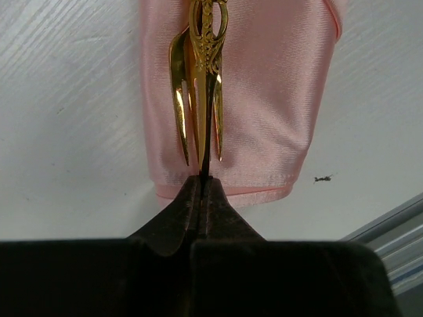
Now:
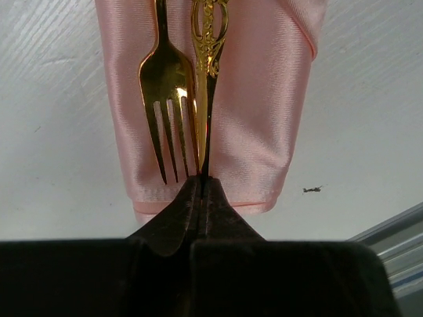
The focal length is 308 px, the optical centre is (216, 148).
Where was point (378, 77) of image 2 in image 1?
[389, 65]
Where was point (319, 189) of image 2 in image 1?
[330, 178]
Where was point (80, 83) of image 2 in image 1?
[109, 62]
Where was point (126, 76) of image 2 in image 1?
[157, 55]
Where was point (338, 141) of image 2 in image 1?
[349, 128]
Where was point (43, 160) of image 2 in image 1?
[61, 145]
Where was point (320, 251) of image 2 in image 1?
on the gripper
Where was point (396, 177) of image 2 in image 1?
[401, 166]
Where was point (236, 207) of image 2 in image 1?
[255, 192]
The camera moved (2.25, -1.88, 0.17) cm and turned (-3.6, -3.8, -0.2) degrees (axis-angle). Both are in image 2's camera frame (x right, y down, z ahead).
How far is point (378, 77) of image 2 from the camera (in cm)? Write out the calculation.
In image 1: (389, 65)
Lens distortion: small
With the camera's turn undone = (389, 65) rotated by (3.6, 3.8, 0.2) degrees = (421, 41)
Parallax in x = 421 - 378 = 43 px
Pixels from centre = 421 - 216 = 205 px
Depth = (focal length * move right - pixels from centre * move ahead) / parallax = (308 * 2.25 - 205 * 0.17) / 43 = (693 - 34.85) / 43 = 658.15 / 43 = 15.3 cm
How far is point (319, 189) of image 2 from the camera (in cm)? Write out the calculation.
In image 1: (330, 178)
Lens distortion: small
With the camera's turn undone = (330, 178) rotated by (3.6, 3.8, 0.2) degrees = (353, 160)
Parallax in x = 353 - 319 = 34 px
Pixels from centre = 353 - 216 = 137 px
Depth = (focal length * move right - pixels from centre * move ahead) / parallax = (308 * 2.25 - 137 * 0.17) / 34 = (693 - 23.29) / 34 = 669.71 / 34 = 19.7 cm
